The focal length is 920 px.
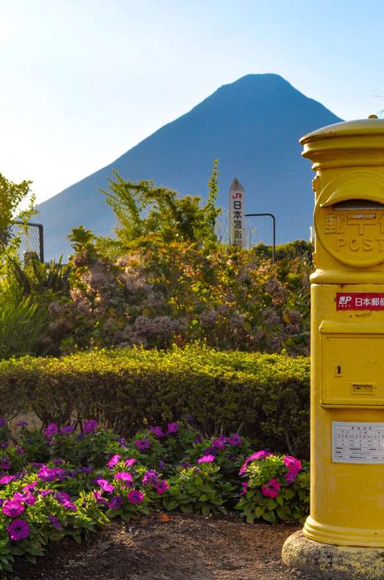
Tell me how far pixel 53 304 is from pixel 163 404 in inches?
157

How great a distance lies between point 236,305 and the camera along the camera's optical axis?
28.8 feet

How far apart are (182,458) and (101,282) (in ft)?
12.2

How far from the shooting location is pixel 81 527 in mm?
4364

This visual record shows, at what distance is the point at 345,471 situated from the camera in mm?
3999

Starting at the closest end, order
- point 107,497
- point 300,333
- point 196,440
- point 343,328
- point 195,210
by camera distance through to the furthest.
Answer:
point 343,328
point 107,497
point 196,440
point 300,333
point 195,210

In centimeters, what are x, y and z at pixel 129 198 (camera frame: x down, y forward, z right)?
(-149, 1505, -101)

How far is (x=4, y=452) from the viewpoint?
5.69 m

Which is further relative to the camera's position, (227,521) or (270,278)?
(270,278)

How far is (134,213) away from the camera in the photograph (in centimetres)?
1487

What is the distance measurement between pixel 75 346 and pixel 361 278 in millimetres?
5400

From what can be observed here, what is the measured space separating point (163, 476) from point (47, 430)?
0.89 metres

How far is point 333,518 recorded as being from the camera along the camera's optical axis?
4049mm

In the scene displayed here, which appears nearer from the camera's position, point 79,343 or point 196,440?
point 196,440

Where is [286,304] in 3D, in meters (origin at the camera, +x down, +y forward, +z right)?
(0.14, 9.02, 0.92)

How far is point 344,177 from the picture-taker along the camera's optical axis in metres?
4.00

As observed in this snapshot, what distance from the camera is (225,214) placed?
20537 millimetres

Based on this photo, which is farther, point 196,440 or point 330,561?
point 196,440

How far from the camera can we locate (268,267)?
913 cm

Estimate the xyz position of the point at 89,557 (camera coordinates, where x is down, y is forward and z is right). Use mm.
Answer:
(1216, 4205, -466)

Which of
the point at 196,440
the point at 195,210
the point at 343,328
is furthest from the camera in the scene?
the point at 195,210

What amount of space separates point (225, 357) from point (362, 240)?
245cm

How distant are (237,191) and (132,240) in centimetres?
428
